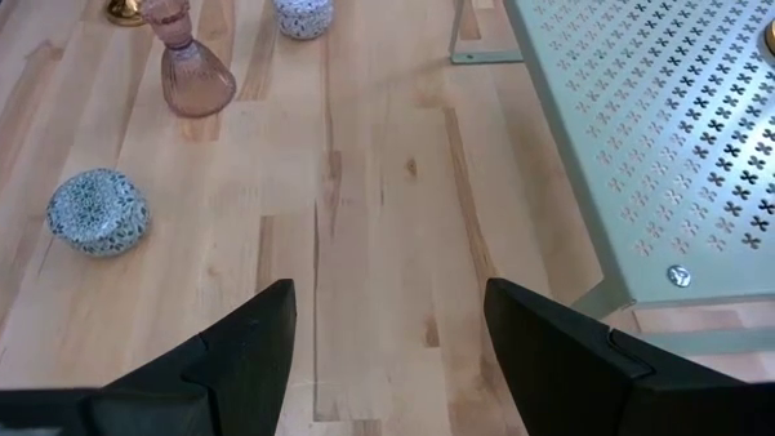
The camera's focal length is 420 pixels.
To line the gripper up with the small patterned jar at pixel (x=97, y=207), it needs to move 200 mm to the left.
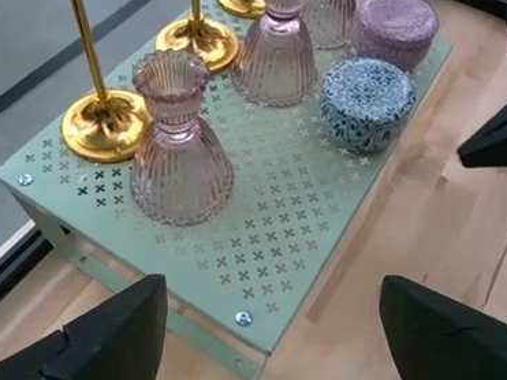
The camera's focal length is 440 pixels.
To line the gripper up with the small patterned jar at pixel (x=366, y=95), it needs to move 75 mm to the right.
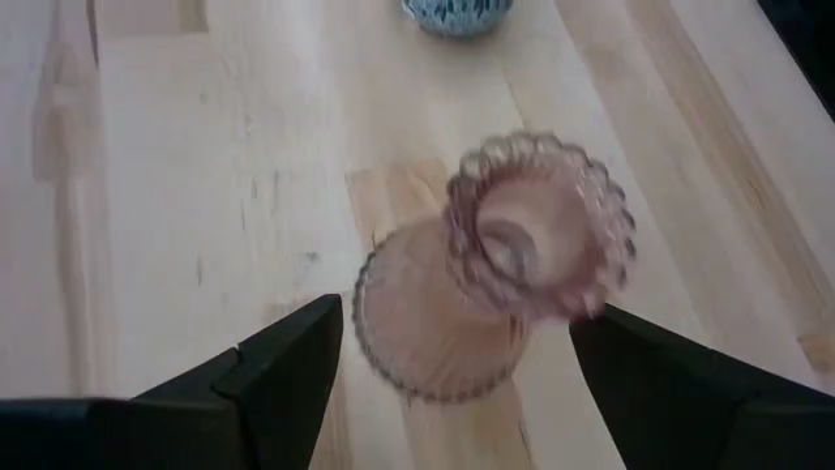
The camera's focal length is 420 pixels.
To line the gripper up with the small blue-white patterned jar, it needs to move 9 mm to the right.
